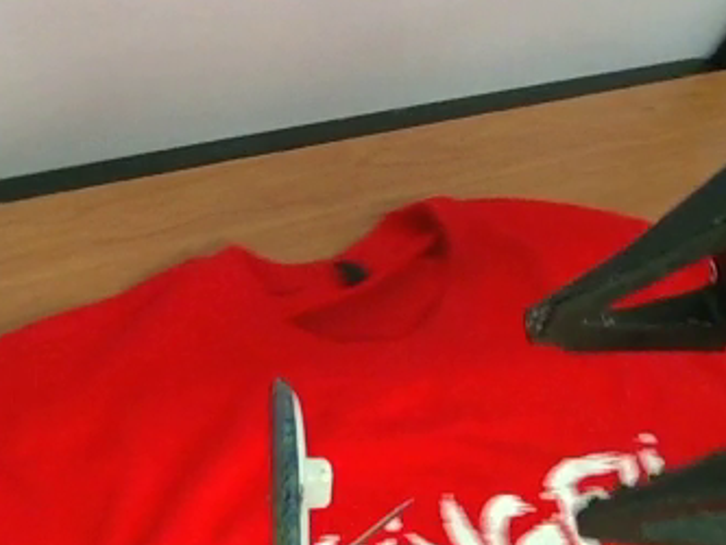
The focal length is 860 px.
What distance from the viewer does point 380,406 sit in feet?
1.438

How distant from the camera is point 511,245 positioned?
53.5 cm

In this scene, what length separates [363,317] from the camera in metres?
0.469

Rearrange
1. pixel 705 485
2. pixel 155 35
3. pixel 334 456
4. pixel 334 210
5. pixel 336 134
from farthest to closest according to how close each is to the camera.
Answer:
pixel 336 134, pixel 334 210, pixel 155 35, pixel 334 456, pixel 705 485

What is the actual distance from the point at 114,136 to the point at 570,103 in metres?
0.350

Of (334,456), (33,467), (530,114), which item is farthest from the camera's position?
(530,114)

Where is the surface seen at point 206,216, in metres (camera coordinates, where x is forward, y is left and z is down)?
(0.490, 0.091, -0.032)

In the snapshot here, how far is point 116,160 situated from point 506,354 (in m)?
0.260

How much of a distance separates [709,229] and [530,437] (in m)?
0.239

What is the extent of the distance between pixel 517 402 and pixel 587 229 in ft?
0.507

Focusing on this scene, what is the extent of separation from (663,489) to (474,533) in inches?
8.60

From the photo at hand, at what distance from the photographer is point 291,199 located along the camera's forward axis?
52.0 centimetres

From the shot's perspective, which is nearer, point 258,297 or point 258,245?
point 258,297

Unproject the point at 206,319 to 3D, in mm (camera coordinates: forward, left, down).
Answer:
(426, 80, 24)

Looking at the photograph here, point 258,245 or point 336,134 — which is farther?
point 336,134

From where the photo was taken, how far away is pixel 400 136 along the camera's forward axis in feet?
1.934

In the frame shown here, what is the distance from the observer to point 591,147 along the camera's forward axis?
646 millimetres

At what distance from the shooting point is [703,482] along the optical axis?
0.201 m

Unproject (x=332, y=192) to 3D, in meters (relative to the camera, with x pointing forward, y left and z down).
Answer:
(0.535, 0.020, -0.049)

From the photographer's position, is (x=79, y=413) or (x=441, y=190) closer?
(x=79, y=413)

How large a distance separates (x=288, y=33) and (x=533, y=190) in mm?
196

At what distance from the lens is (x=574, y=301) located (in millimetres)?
251

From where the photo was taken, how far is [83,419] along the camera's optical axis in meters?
0.376
